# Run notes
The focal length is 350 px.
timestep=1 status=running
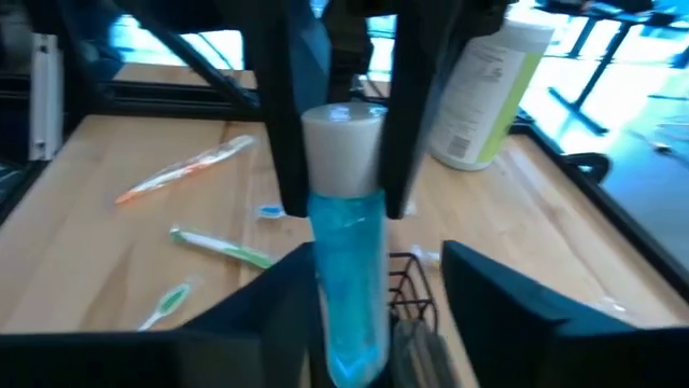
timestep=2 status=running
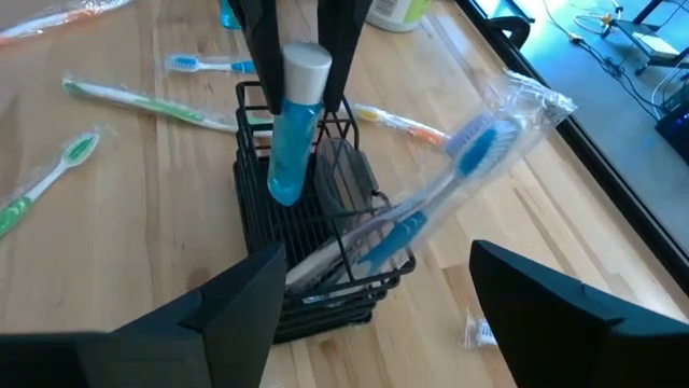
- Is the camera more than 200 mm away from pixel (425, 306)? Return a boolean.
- true
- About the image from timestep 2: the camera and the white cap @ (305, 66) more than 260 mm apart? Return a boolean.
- false
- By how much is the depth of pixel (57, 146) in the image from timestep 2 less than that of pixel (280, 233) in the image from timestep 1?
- 105 mm
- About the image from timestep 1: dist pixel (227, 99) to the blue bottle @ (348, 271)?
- 496 mm
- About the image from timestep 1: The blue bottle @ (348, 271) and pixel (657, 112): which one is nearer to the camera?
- the blue bottle @ (348, 271)
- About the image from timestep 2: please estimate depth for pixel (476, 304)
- 301 mm
